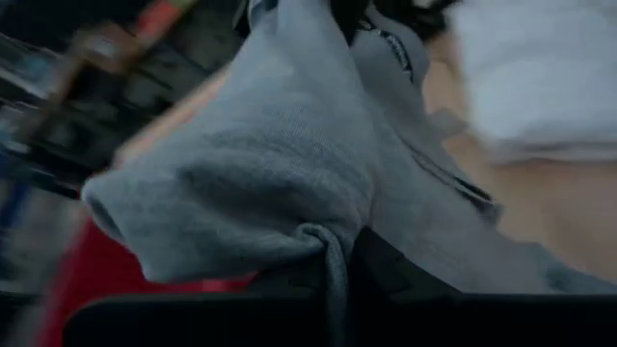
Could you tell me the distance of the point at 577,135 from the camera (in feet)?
1.276

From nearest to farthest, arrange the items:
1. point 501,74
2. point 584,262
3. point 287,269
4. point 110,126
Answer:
point 287,269 → point 584,262 → point 501,74 → point 110,126

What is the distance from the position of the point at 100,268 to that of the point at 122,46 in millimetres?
2989

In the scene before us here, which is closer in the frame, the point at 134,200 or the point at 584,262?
the point at 134,200

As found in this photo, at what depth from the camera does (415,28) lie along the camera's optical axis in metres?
0.579

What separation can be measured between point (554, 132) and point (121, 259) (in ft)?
2.475

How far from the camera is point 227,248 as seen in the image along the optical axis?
8.2 cm

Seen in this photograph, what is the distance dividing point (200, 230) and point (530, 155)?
46.4cm

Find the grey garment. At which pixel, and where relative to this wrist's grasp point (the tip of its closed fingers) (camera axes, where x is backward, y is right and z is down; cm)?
(260,183), offset (2.3, -2.4, -1.7)

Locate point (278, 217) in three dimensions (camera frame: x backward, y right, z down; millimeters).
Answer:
(-91, -10, 12)

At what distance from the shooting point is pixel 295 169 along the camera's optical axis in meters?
0.089

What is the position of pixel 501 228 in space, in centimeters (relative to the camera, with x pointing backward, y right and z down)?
(-39.8, 24.5, 6.7)

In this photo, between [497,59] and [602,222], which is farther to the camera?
[497,59]

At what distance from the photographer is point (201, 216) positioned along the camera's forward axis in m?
0.084

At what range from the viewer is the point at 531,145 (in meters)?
0.418

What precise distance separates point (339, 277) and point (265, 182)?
0.105 ft

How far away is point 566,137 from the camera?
396mm

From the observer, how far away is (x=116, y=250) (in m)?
0.608
